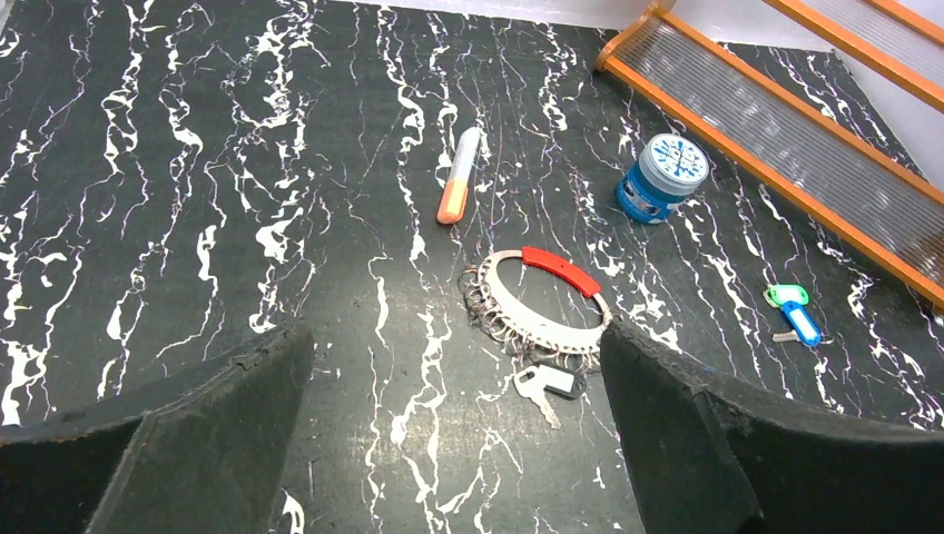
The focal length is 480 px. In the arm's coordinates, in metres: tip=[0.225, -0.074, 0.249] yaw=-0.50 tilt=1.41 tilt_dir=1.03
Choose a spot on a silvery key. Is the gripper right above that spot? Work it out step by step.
Silvery key: at (531, 385)
Where the gripper would land: (390, 455)
Error right in the image: about 0.111 m
Error up in the image: about 0.058 m
Image right, in the arm's axes = (cos(yaw), sin(yaw)) = (cos(-0.50), sin(-0.50)) = (0.878, -0.479)
Image up, in the arm's axes = (-sin(yaw), cos(yaw)) = (0.479, 0.878)
Move = error right * image right + error up * image up = 0.111 * (0.878, -0.479) + 0.058 * (0.479, 0.878) = (0.125, -0.002) m
Target = tip + move = (0.225, -0.074) + (0.125, -0.002) = (0.350, -0.076) m
Length of the move = sqrt(0.125^2 + (-0.002)^2) = 0.125 m
Lined up (within 0.02 m)? 0.125 >= 0.02, so no
